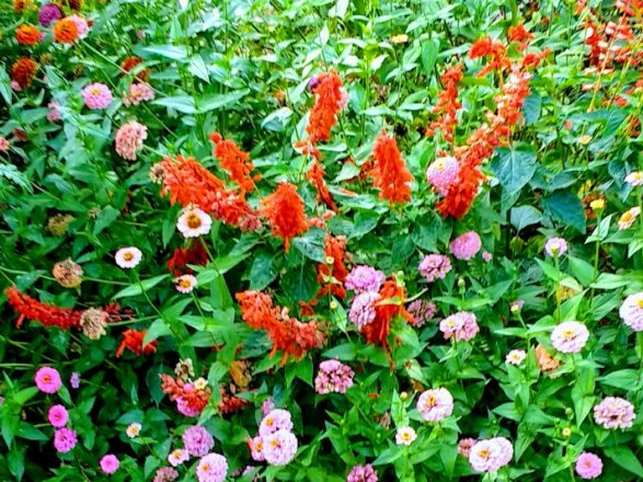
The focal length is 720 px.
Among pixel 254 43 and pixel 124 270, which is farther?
pixel 254 43

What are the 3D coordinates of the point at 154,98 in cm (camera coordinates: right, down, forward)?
(-43, -37, 185)

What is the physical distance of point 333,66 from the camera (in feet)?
5.71

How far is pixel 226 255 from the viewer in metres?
1.51

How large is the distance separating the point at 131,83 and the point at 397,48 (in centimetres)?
75

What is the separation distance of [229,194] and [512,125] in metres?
0.54

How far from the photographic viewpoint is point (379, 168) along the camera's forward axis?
1.28 metres

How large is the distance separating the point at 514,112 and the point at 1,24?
4.69 ft

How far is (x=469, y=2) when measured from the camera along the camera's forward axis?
6.17 ft

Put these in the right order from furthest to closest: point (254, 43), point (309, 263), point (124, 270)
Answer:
point (254, 43)
point (124, 270)
point (309, 263)

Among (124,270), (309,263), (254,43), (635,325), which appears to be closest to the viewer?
(635,325)

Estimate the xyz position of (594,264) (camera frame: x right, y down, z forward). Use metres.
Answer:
(0.56, 0.05, 1.47)

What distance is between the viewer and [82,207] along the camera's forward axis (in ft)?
5.28

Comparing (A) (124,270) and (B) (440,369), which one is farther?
(A) (124,270)

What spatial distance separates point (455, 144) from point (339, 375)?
0.55 m

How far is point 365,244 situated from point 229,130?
0.59m

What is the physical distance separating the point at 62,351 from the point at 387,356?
0.73 m

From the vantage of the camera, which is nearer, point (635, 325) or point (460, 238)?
point (635, 325)

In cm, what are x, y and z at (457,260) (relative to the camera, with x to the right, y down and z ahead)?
(28, 4, 150)

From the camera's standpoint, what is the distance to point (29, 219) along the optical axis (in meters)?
1.74

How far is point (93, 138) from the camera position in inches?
63.8

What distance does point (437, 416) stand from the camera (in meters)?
1.22

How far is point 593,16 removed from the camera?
1791 millimetres
